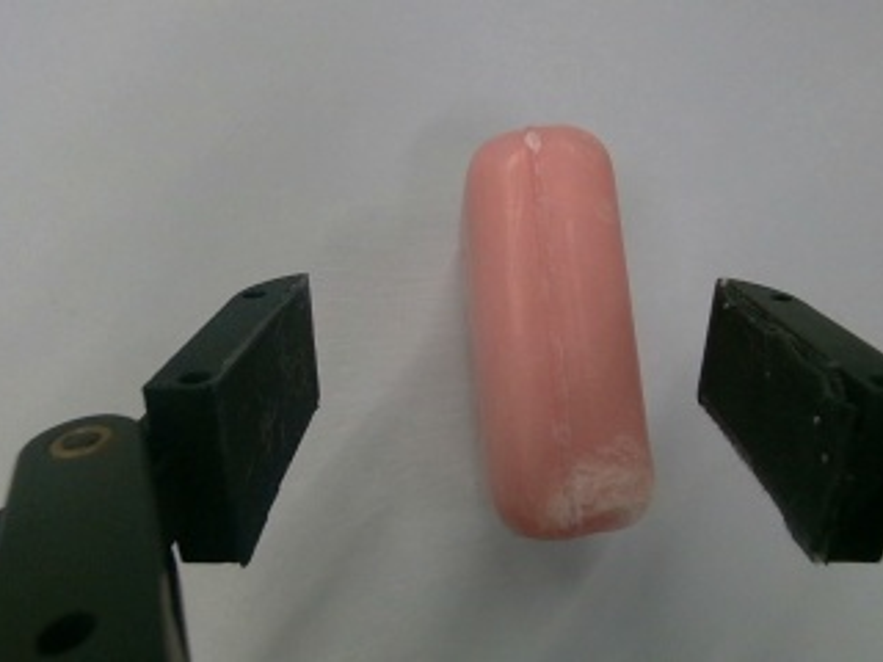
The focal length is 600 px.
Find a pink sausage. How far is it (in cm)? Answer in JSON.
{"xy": [556, 332], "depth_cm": 10.9}
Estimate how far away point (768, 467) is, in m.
0.090
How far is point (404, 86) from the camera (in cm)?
17.4
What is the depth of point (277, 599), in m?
0.148
